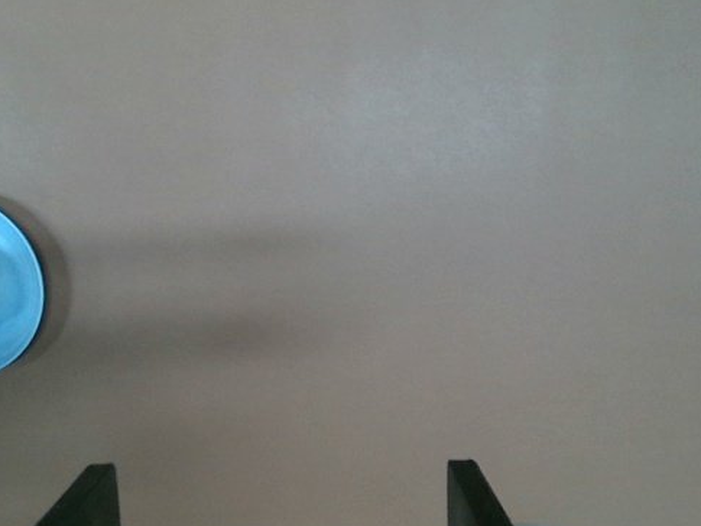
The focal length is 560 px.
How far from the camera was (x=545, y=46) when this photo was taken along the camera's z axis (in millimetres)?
556

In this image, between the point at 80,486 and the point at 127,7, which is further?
the point at 127,7

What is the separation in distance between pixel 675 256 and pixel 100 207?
0.60m

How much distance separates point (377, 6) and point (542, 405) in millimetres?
451

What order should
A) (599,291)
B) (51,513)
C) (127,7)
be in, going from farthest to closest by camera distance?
(599,291) > (127,7) > (51,513)

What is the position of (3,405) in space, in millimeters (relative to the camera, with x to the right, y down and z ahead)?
(-389, 160, 603)

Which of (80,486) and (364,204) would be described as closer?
(80,486)

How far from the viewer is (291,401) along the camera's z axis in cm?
61.1

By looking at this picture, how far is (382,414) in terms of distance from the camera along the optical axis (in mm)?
616

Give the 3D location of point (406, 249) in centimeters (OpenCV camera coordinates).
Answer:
(5.8, -1.4, 58.6)

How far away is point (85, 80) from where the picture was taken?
54.7 centimetres

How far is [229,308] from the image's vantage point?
591 mm

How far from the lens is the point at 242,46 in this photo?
0.55 meters

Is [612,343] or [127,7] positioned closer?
[127,7]

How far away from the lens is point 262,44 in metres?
0.55

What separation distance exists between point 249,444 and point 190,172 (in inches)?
11.97

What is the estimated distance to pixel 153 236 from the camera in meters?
0.57

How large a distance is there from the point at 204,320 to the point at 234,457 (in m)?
0.16

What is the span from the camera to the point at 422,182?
575mm

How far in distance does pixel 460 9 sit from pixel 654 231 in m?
0.30

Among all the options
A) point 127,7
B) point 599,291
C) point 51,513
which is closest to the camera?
point 51,513

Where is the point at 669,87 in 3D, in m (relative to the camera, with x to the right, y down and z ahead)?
(0.315, -0.174, 0.566)

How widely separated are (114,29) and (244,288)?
289mm
